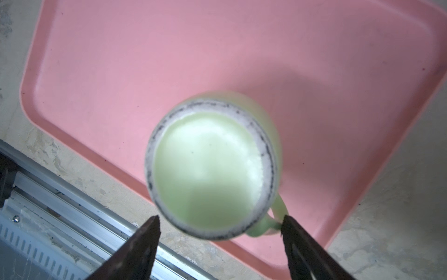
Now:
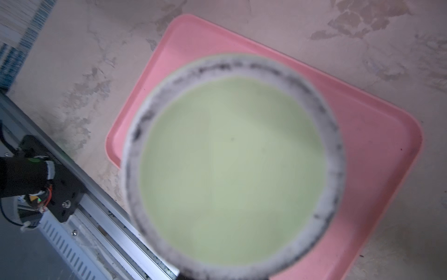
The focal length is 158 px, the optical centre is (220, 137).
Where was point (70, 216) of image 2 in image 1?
[5, 201]
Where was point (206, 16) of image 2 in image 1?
out of view
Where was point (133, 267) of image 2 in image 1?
[98, 246]
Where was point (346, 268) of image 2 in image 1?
[341, 220]
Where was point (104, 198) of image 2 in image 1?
[44, 174]
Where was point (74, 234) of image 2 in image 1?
[16, 220]
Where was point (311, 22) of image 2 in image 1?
out of view
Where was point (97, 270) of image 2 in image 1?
[56, 254]
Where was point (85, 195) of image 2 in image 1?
[19, 174]
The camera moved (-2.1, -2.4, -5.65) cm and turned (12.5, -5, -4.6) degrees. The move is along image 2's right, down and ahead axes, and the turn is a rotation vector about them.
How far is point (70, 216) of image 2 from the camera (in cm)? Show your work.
In image 1: (5, 201)
Lens distortion: small, but non-square pixels can throw off triangulation
Depth ≈ 28.7 cm
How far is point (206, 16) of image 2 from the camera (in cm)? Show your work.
In image 1: out of view, so can't triangulate
Depth ≈ 27.3 cm
